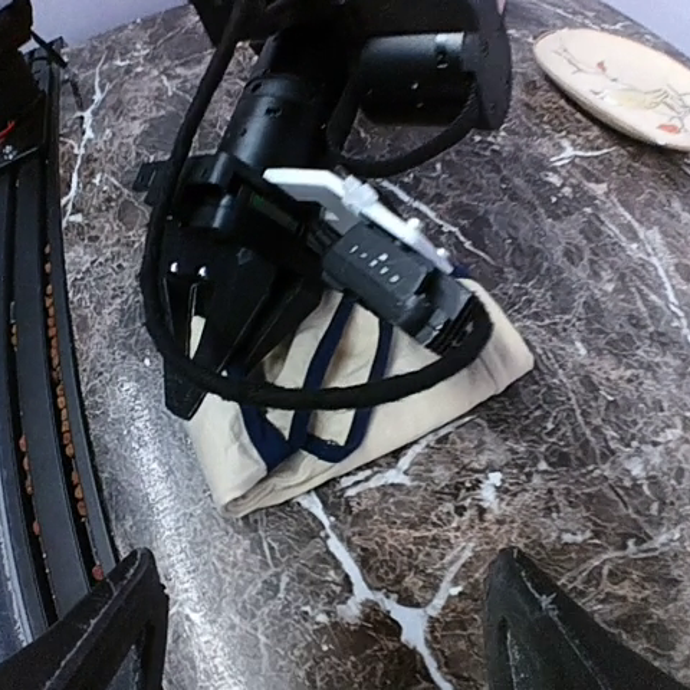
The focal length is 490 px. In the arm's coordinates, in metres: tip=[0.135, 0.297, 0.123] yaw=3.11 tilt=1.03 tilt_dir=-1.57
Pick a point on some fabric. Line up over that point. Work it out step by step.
Fabric: pixel (223, 449)
Where the gripper would land: (336, 613)
Offset right in the picture ≈ -0.044 m
Offset up in the picture ≈ 0.064 m
Picture right, in the arm's axes = (cos(yaw), sin(yaw)) = (cos(3.11), sin(3.11)) = (-1.000, 0.032)
Picture up, in the arm's axes = (-sin(yaw), cos(yaw)) = (-0.032, -1.000)
Move = offset right × picture right + offset up × picture up = -0.044 × (-1.000, 0.032) + 0.064 × (-0.032, -1.000) = (0.042, -0.065) m
Target = tip + move = (0.135, 0.297) + (0.042, -0.065) = (0.177, 0.232) m
Distance to move = √(0.042² + (-0.065)²) = 0.077 m
Lined up to begin with (within 0.02 m)? 0.077 ≥ 0.02, so no
